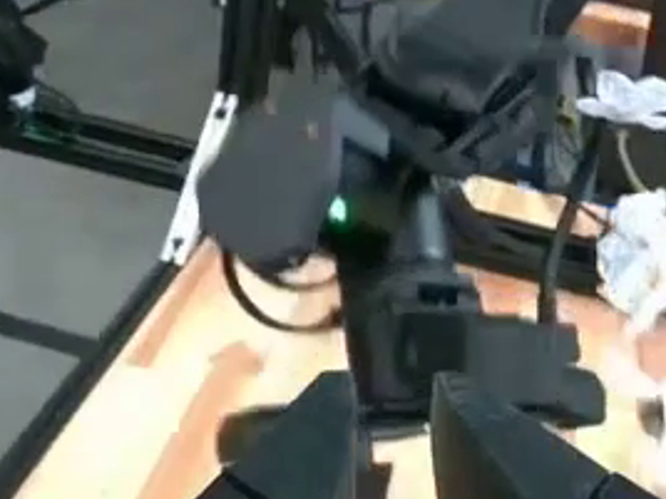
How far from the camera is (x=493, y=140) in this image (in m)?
0.361

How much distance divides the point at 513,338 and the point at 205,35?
3349 millimetres

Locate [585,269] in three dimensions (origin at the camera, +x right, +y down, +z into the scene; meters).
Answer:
(0.225, 0.018, 0.720)

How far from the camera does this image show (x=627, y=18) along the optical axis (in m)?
1.392

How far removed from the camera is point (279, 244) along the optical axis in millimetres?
324

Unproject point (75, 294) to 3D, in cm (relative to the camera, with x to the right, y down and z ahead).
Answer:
(-61.5, 10.8, 192.8)

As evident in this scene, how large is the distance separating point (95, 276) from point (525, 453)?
2012 millimetres

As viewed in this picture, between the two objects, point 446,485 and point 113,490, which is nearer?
point 446,485

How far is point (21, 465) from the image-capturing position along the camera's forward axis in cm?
46.3

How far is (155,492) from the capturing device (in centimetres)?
46.2

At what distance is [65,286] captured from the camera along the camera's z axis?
194.0 centimetres

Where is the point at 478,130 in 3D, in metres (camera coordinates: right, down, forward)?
(0.064, -0.052, 0.356)

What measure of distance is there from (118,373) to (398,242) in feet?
0.866

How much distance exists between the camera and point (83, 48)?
319.8 cm

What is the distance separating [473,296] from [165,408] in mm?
252

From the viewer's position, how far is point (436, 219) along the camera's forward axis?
36.5 cm

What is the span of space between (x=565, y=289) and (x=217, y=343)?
31.7 cm

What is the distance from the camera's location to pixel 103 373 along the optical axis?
1.761ft

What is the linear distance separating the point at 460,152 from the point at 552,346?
0.098m
